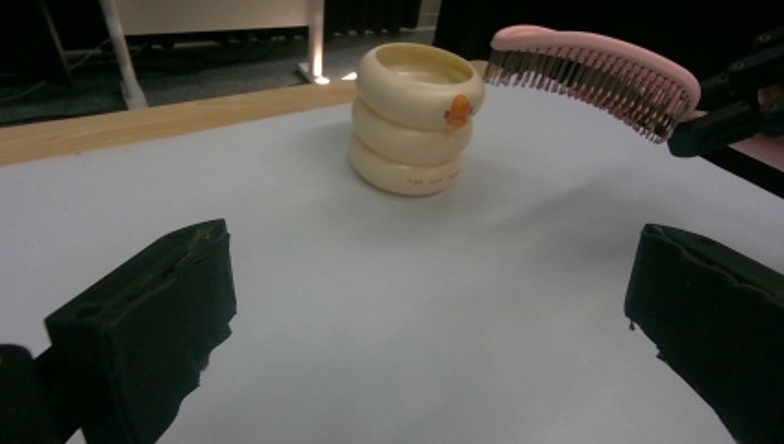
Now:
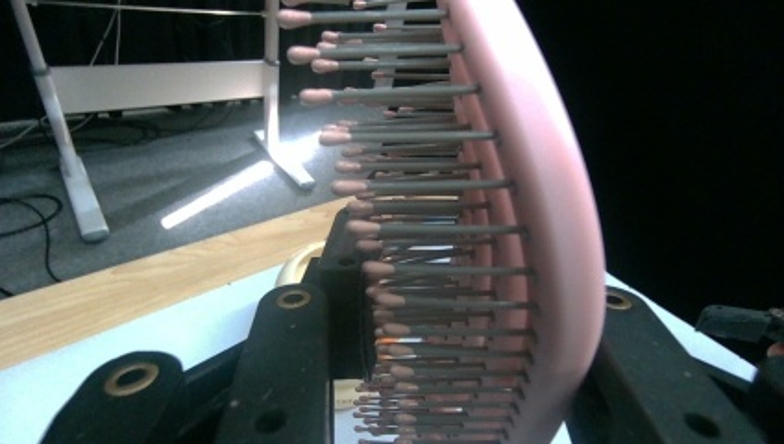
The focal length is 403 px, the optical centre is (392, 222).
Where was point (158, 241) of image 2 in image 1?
hidden
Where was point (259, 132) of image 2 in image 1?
[303, 64]
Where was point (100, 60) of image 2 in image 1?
out of view
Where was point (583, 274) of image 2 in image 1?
moved
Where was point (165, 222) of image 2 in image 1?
hidden
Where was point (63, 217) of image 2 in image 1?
hidden
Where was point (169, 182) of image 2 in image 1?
hidden
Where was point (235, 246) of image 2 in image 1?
[302, 96]
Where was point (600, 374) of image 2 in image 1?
on the gripper
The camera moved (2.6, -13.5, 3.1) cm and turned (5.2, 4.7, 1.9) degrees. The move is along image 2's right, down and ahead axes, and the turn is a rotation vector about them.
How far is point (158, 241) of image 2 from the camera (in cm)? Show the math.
Match in image 1: hidden, so can't triangulate
Estimated depth ≈ 129.1 cm
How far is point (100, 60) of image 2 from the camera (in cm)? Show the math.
Match in image 1: out of view, so can't triangulate
Estimated depth ≈ 151.6 cm
